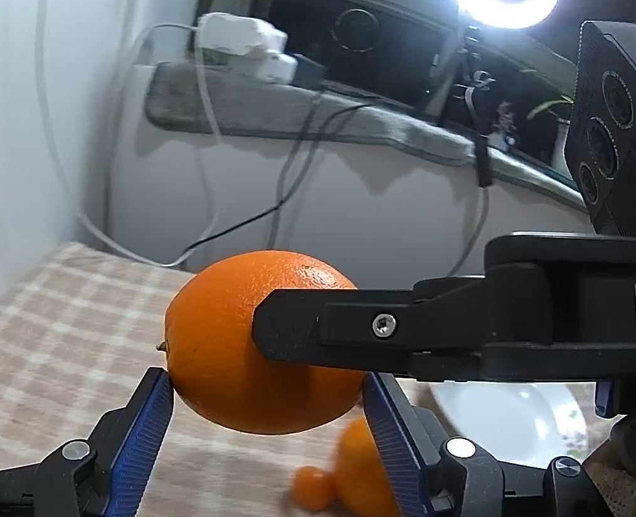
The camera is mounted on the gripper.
Q1. Tell me if the point at (10,184) is beyond 10 cm from the camera.
A1. Yes

Q2. Depth of the point at (225,82) from the viewer, in centimeters? Answer in a sentence.
A2. The point at (225,82) lies at roughly 42.4 cm from the camera.

Q3. Let me check the distance from the point at (398,43) to the point at (517,146). Give it in centimeters. Answer in a sentence.
A3. The direct distance between the point at (398,43) and the point at (517,146) works out to 52.8 cm.

